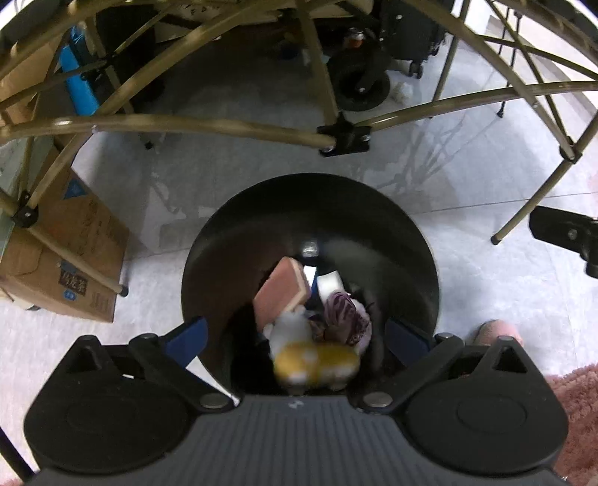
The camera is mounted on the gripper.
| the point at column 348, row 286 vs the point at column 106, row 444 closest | The point at column 106, row 444 |
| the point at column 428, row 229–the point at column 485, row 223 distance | 16.9 cm |
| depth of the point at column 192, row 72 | 84.4 cm |
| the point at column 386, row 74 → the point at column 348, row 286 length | 55.8 cm |
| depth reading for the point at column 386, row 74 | 58.9 cm |
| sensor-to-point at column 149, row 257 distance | 53.5 cm |
